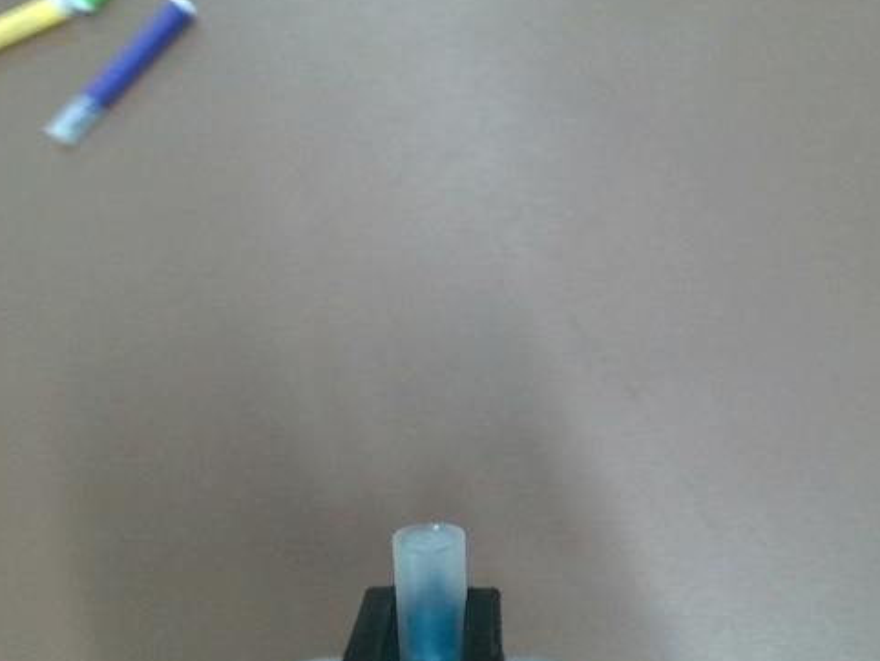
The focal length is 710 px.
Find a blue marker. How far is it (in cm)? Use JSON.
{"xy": [92, 103], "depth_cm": 49.1}
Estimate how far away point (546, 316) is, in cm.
38.4
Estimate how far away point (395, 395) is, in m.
0.387
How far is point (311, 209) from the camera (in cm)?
43.6
